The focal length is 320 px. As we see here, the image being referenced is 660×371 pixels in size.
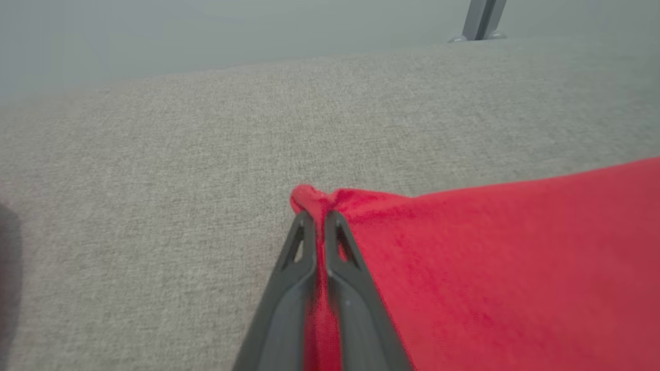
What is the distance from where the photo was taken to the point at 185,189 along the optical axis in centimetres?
14.7

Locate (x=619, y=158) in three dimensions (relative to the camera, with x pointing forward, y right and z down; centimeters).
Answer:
(14.8, 13.9, -1.3)

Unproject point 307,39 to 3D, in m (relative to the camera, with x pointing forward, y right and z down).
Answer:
(0.489, -0.034, -0.224)

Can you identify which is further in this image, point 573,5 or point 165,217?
point 573,5

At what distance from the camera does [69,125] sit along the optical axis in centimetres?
19.5

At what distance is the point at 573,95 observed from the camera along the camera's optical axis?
0.624 feet

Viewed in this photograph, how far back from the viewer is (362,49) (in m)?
0.51

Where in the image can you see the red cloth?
(528, 260)

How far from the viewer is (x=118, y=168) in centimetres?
16.0

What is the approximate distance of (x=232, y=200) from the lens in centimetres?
14.0

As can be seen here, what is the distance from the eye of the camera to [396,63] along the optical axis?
23.4cm

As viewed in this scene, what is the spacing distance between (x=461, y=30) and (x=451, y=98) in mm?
406

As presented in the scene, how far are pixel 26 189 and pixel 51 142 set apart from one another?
4.3 centimetres

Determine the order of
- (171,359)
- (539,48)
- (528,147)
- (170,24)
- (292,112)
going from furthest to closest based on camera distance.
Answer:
(170,24) > (539,48) > (292,112) > (528,147) > (171,359)

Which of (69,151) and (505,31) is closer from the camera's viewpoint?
(69,151)

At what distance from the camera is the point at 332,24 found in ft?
1.57

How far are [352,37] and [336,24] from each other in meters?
0.03

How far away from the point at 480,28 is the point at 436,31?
7.8cm
